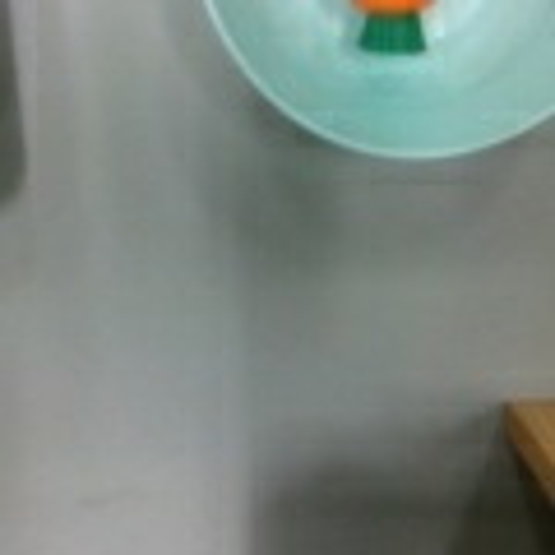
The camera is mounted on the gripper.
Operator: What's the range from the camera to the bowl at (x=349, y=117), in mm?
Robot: Approximately 211 mm.
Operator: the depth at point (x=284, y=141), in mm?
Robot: Approximately 244 mm.
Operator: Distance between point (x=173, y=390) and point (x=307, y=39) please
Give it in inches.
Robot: Approximately 5 in.
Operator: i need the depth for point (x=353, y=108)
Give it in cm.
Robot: Approximately 22 cm.
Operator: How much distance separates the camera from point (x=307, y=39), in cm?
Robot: Approximately 23 cm.
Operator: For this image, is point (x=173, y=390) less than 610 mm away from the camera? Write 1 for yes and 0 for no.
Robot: 1
